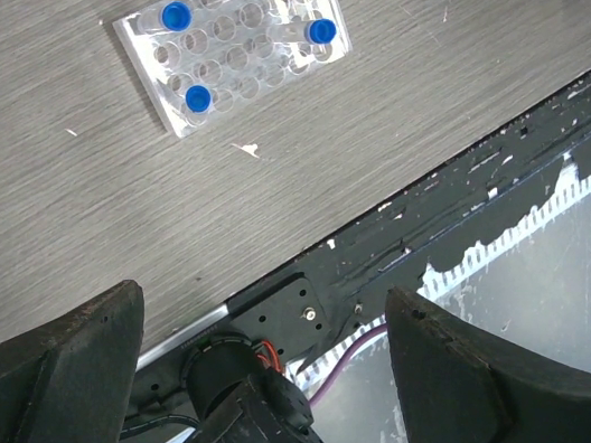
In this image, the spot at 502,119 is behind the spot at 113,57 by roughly 155 millimetres.
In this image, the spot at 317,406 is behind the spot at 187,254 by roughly 101 millimetres.
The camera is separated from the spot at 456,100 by 423 millimetres.
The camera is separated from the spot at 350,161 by 396 millimetres.
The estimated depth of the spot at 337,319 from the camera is 436 millimetres.
